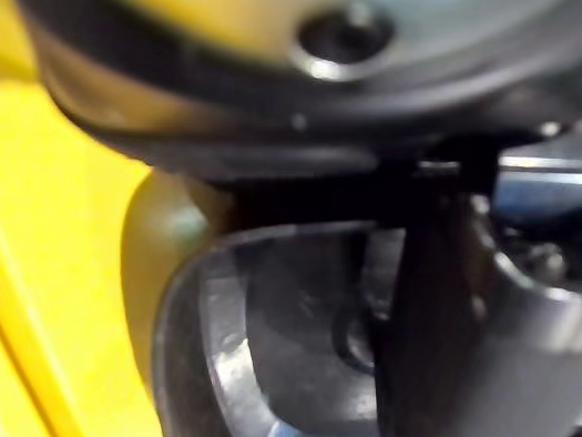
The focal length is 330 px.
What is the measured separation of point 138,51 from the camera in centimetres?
4.7

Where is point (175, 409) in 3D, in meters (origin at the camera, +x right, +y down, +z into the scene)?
(-0.031, 0.052, 0.089)

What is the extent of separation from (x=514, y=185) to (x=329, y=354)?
75 millimetres

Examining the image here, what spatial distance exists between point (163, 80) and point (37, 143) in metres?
0.068

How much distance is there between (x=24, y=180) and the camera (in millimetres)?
97

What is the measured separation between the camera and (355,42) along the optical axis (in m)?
0.043

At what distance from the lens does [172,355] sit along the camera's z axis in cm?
8.6

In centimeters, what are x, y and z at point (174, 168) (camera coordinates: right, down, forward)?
(-2.1, -0.9, 6.4)

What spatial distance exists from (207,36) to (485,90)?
3.6cm

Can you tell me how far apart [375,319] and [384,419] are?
0.027m

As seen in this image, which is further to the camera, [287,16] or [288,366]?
[288,366]

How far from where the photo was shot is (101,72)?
0.050m

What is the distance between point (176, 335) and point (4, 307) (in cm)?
5.4

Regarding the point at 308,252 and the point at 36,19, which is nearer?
the point at 36,19

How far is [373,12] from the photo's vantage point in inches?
1.59

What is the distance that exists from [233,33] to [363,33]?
0.64 inches

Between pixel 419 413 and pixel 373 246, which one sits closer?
pixel 419 413

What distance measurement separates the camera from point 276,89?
0.046 meters

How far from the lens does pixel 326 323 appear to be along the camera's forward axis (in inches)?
3.82

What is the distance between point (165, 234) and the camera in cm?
9.9

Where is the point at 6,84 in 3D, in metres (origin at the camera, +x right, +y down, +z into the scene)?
(-0.069, -0.032, 0.090)
